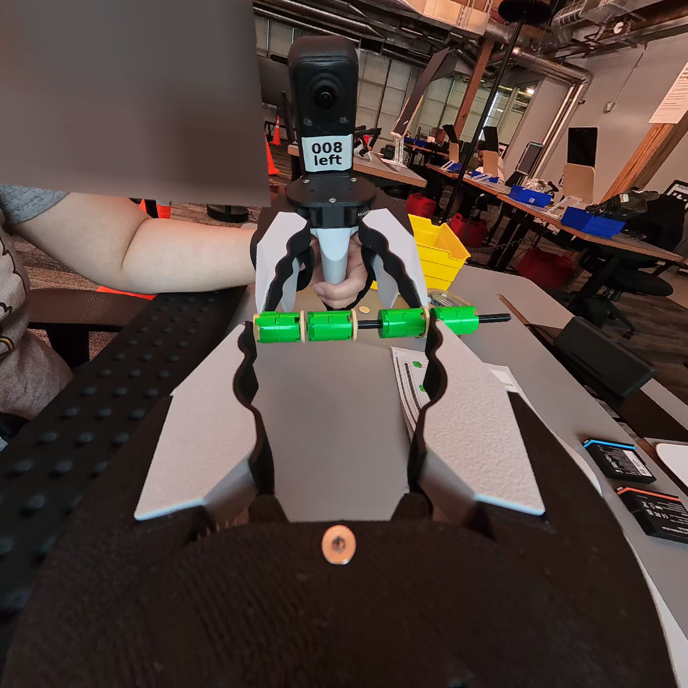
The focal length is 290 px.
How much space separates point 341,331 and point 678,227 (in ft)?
11.721

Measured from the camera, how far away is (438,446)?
2.82 inches

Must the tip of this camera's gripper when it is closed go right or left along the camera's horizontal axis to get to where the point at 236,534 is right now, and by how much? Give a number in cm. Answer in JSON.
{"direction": "left", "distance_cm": 1.8}

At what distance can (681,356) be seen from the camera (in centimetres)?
241.4

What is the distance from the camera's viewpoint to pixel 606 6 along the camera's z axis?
3397mm

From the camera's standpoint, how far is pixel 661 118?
241.3 cm

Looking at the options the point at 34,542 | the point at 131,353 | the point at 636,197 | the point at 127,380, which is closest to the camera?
the point at 34,542

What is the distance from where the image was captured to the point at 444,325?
0.125 metres

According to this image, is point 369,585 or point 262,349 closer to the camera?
point 369,585

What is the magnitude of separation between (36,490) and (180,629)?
8.25 inches

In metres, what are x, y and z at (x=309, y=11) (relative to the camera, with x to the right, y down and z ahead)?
(-0.600, -5.713, 4.956)

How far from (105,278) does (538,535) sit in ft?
1.463

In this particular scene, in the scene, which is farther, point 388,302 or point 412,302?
point 388,302

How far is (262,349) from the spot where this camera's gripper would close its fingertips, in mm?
214

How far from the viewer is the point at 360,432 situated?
27.9cm

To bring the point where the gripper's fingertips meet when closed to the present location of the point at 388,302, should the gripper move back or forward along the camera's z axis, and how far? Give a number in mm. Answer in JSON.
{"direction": "forward", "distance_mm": 73}

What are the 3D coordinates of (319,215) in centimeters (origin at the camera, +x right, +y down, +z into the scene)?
(-1.9, -9.9, 22.2)

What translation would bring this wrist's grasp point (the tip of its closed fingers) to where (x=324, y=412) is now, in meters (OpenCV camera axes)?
(-0.018, 0.082, 0.134)

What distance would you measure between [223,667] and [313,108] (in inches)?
10.18

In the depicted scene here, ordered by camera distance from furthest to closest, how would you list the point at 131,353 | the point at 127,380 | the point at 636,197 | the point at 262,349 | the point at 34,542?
the point at 636,197
the point at 262,349
the point at 131,353
the point at 127,380
the point at 34,542

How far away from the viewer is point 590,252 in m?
2.517

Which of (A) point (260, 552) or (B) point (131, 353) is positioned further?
(B) point (131, 353)

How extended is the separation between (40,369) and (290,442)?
0.255m

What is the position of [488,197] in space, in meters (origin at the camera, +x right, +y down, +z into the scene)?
(1.477, -1.487, 2.940)

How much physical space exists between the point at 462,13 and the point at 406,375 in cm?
725.5

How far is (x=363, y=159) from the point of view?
1760 millimetres

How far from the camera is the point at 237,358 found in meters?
0.104
